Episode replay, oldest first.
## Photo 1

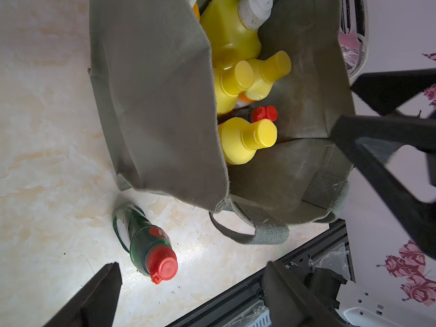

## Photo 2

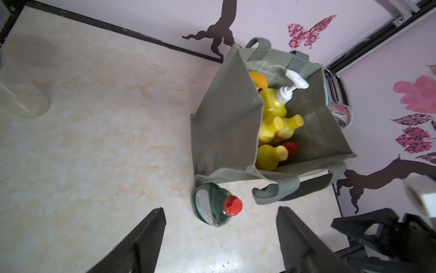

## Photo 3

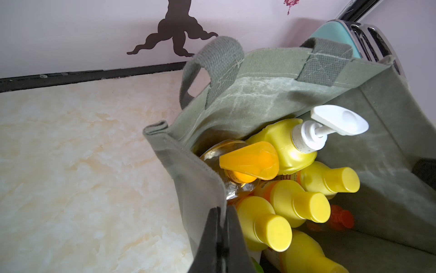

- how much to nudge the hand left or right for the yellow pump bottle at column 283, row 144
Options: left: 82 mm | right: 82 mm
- right: 82 mm
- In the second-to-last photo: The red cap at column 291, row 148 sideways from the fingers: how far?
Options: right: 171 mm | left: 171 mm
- right: 171 mm
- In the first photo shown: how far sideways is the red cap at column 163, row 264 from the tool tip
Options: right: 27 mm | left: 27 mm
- left: 27 mm
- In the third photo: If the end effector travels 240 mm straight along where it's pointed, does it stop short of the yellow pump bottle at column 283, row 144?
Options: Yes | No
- No
